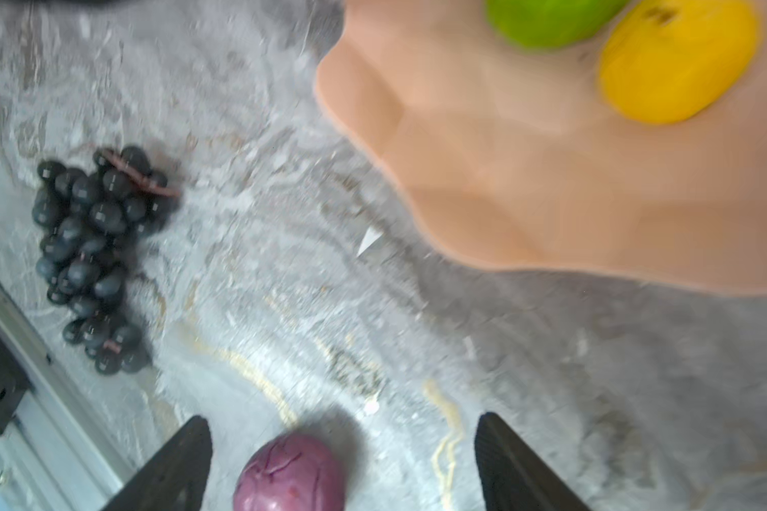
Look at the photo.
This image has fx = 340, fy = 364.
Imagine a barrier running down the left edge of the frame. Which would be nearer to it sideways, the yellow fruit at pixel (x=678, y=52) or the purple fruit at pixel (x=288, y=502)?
the purple fruit
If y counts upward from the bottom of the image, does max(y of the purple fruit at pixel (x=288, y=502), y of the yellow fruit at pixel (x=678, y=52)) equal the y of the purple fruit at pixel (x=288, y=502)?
no
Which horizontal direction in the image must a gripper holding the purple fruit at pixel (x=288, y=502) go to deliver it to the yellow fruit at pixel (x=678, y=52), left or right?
right
